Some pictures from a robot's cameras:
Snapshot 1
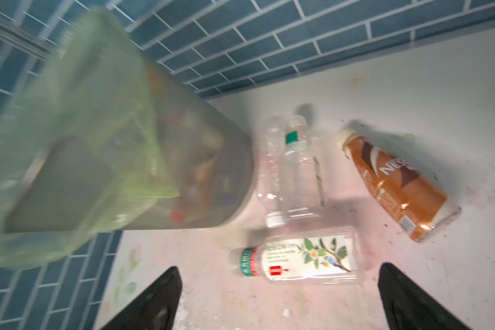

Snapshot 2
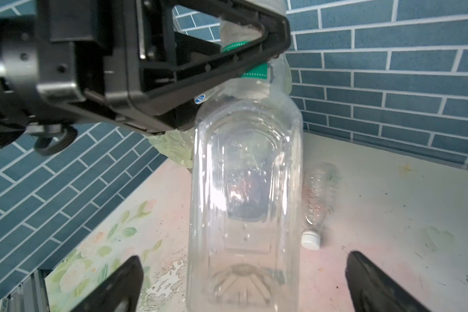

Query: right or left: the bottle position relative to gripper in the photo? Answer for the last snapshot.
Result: right
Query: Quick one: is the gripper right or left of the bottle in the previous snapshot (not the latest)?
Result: left
